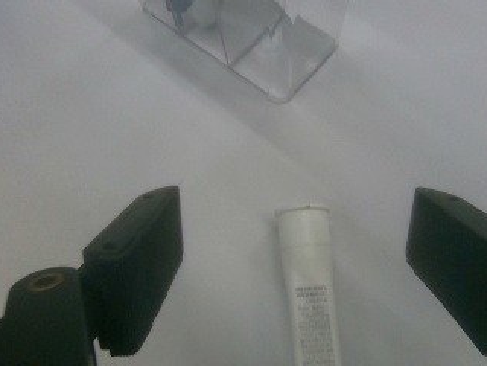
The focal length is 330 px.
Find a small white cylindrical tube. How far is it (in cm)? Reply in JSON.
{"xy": [309, 282], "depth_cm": 14.0}
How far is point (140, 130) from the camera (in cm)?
19.6
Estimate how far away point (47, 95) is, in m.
0.207
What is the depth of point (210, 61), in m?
0.210
